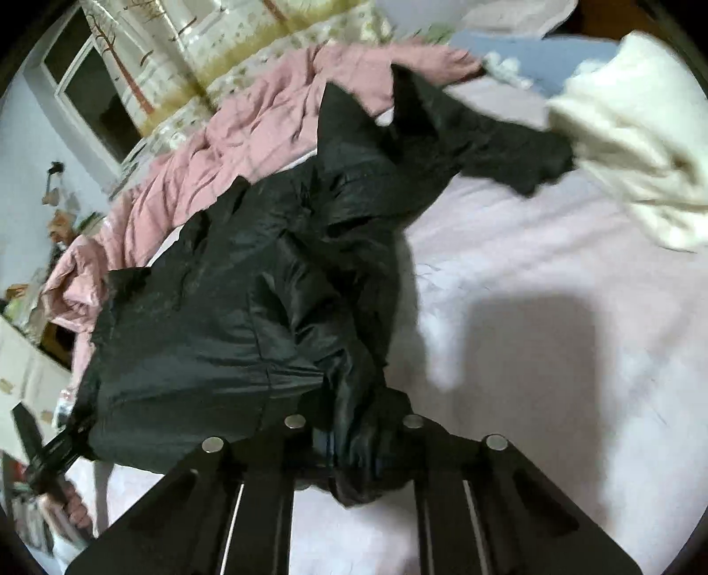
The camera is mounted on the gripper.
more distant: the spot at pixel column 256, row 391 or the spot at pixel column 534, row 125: the spot at pixel column 534, row 125
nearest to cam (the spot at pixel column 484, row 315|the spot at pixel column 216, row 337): the spot at pixel column 484, row 315
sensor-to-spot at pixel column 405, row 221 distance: 8 inches
